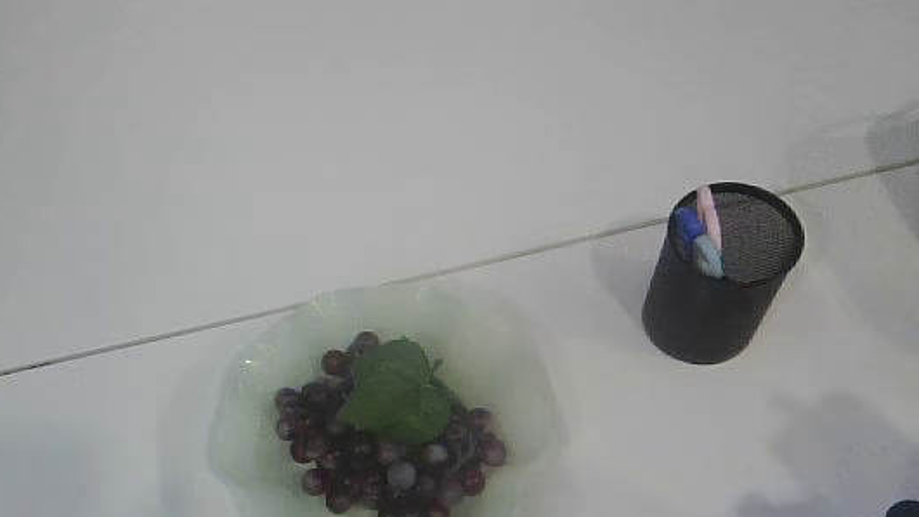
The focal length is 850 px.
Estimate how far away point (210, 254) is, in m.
0.719
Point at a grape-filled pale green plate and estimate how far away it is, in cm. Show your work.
Location: (493, 370)
Endpoints: (233, 494), (538, 357)
Apparent span = √((538 − 233)² + (494 − 357)²) = 334 px
Physical span ≈ 23.2 cm
Depth = focal length × physical span / apparent span = 850 × 23.2 / 334 = 59.0 cm
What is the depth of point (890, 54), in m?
0.740
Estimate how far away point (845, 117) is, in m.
0.713
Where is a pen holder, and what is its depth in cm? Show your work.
Location: (701, 318)
Endpoints: (666, 351), (762, 190)
Apparent span = √((762 − 666)² + (351 − 190)²) = 187 px
Physical span ≈ 12.5 cm
Depth = focal length × physical span / apparent span = 850 × 12.5 / 187 = 56.8 cm
